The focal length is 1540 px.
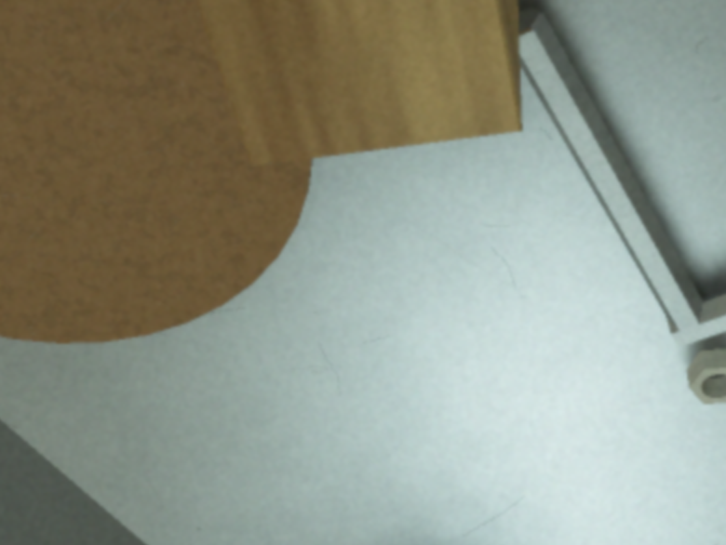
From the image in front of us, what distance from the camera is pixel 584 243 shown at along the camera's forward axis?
0.876ft

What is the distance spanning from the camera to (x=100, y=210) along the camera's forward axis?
0.263m

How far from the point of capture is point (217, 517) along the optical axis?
1.061ft

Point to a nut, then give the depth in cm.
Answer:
[722,383], 28.7 cm

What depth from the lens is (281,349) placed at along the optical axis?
0.948 ft

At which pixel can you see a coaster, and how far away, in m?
(5, 109), 0.250 m

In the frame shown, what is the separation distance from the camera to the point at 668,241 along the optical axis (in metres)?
0.261

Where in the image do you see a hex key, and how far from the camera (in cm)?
(636, 210), 25.3 cm

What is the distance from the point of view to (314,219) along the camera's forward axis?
0.267 meters

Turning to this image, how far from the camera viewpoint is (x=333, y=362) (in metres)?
0.290
